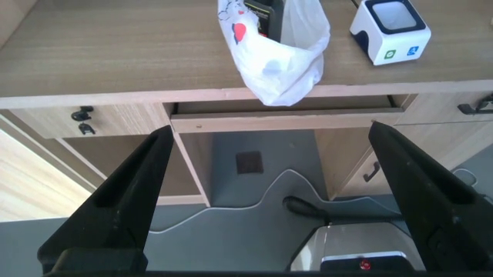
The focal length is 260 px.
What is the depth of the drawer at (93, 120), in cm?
53.1
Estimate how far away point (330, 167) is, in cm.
103.8
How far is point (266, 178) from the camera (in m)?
1.135
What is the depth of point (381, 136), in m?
0.116
